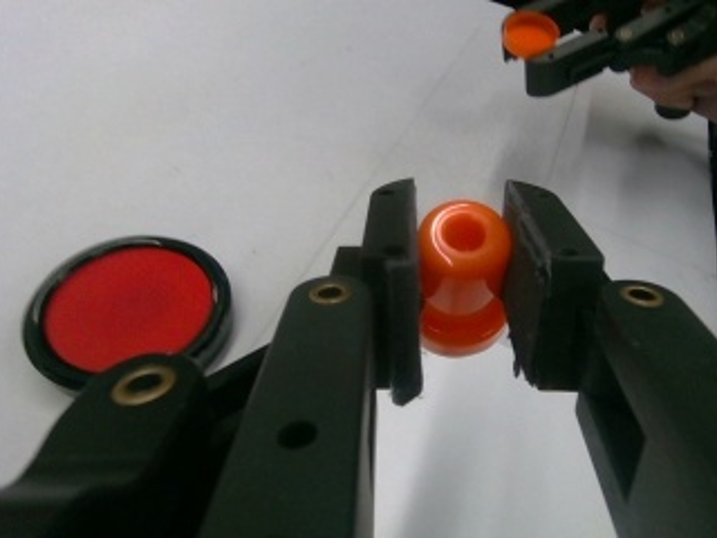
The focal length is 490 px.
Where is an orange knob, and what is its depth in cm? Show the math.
Position in the image: (462, 229)
Opposite edges: (464, 202), (464, 353)
Apparent size = 353 - 202 = 151 px
Actual size ≈ 3.1 cm
Depth = focal length × actual size / apparent size = 490 × 3.1 / 151 = 10.1 cm
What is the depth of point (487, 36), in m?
0.398
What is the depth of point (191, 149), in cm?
25.3
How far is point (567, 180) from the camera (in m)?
0.300
